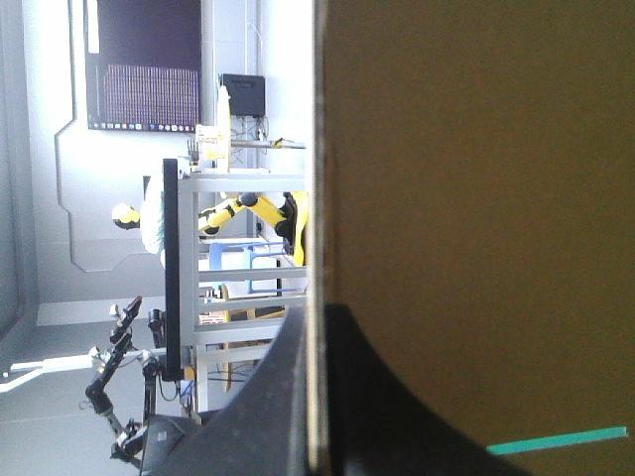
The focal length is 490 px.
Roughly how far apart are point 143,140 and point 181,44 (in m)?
1.099

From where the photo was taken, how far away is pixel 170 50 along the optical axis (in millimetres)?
5226

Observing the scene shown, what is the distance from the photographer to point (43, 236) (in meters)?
5.196

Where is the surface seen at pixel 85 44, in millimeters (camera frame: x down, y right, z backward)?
(-1718, -2309, -5024)

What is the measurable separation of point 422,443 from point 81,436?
432.6 cm

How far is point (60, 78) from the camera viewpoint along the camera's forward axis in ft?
16.451

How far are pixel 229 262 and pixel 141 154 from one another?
5.714 ft

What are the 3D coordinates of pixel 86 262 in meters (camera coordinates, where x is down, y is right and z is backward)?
(0.531, -2.452, -5.344)

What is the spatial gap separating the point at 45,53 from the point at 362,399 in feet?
19.026

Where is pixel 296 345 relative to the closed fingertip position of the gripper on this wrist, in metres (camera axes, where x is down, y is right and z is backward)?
(-0.006, -0.005, 0.025)

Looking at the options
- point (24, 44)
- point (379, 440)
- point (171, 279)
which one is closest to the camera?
point (379, 440)

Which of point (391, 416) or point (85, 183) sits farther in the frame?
point (85, 183)

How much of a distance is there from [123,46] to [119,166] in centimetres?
124.1

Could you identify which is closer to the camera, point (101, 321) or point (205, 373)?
point (205, 373)

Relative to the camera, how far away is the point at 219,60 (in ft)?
17.550

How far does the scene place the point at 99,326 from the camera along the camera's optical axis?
5.294 metres

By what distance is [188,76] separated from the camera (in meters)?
5.305

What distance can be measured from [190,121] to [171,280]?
157.99 inches

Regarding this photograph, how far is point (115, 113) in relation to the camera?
5193 mm

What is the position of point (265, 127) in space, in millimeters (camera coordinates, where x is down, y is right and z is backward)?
(-933, -524, -5315)

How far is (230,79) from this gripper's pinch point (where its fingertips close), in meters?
5.433

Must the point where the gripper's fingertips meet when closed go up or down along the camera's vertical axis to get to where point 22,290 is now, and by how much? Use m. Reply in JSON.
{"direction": "down", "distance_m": 0.771}

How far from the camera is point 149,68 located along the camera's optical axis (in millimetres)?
5204

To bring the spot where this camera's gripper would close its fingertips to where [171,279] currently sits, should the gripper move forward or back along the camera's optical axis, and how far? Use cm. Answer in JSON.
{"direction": "forward", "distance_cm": 154.3}

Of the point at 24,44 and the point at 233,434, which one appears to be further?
the point at 24,44

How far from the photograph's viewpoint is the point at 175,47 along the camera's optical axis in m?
5.234

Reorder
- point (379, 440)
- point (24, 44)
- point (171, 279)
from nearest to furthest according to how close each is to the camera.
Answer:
point (379, 440), point (171, 279), point (24, 44)
